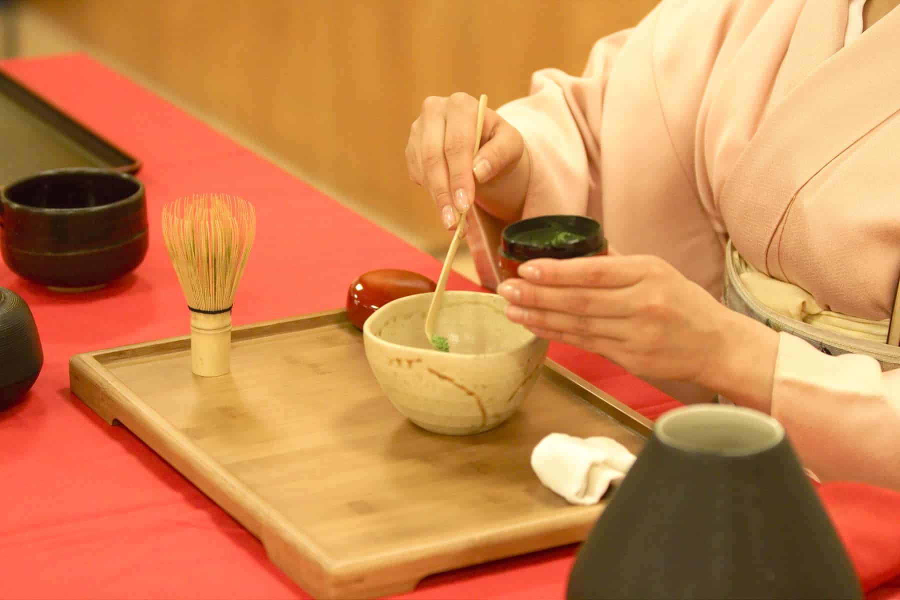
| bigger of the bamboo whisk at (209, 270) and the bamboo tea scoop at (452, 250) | the bamboo tea scoop |
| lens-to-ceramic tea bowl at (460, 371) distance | 39.8 in |
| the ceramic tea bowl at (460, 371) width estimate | 4.2 in |
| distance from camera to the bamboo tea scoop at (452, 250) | 43.5 in |
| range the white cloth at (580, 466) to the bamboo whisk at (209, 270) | 11.4 in |
